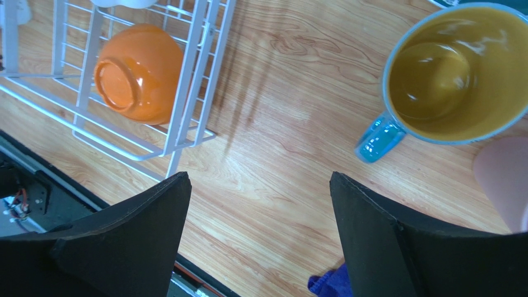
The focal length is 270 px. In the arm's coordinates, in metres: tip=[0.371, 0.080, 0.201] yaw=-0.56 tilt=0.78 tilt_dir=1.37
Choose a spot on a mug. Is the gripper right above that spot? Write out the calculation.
Mug: pixel (453, 86)
Where the gripper would land: (312, 137)
Gap right in the image ~ 0.137 m
Gap up in the image ~ 0.056 m
Image right, in the arm's axes = (cos(yaw), sin(yaw)) = (cos(-0.56), sin(-0.56)) = (0.847, -0.531)
Image up, in the arm's axes = (-sin(yaw), cos(yaw)) = (0.531, 0.847)
Move = gap right * image right + gap up * image up = 0.137 * (0.847, -0.531) + 0.056 * (0.531, 0.847) = (0.146, -0.025) m
Target = tip + move = (0.371, 0.080) + (0.146, -0.025) = (0.517, 0.055) m
Distance to move = sqrt(0.146**2 + (-0.025)**2) = 0.148 m
Lined up (within 0.02 m)? 0.148 >= 0.02, so no
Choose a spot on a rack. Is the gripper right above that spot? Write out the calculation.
Rack: pixel (195, 22)
Where the gripper would land: (312, 137)
Gap right in the image ~ -0.086 m
Gap up in the image ~ 0.113 m
Image right, in the arm's axes = (cos(yaw), sin(yaw)) = (cos(-0.56), sin(-0.56)) = (0.847, -0.531)
Image up, in the arm's axes = (-sin(yaw), cos(yaw)) = (0.531, 0.847)
Move = gap right * image right + gap up * image up = -0.086 * (0.847, -0.531) + 0.113 * (0.531, 0.847) = (-0.013, 0.141) m
Target = tip + move = (0.371, 0.080) + (-0.013, 0.141) = (0.358, 0.221) m
Distance to move = sqrt((-0.013)**2 + 0.141**2) = 0.142 m
Lined up (within 0.02 m)? 0.142 >= 0.02, so no
